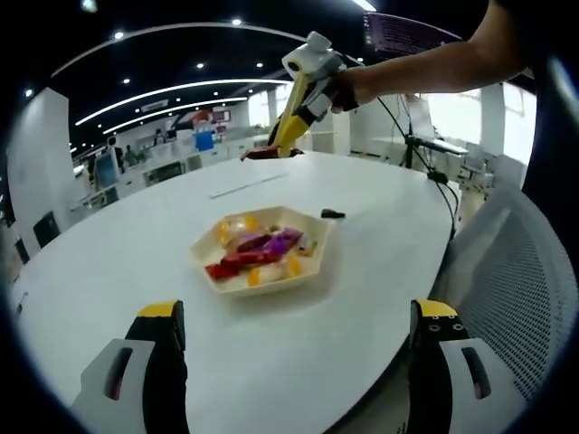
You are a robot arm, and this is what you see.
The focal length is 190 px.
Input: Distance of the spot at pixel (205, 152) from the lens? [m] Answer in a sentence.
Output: It's 2.162 meters away.
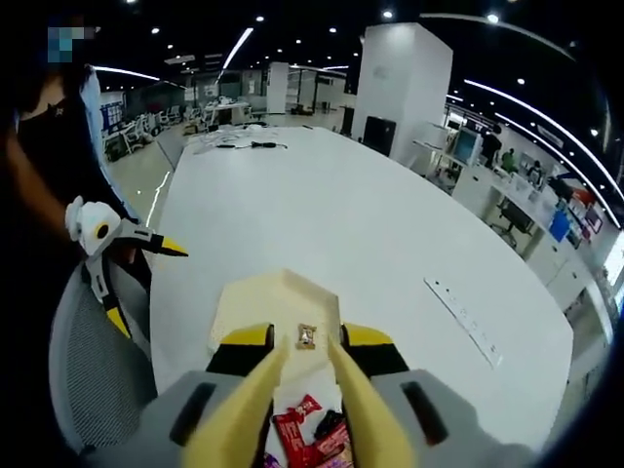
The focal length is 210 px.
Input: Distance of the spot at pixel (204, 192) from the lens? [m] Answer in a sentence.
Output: It's 0.631 meters away.
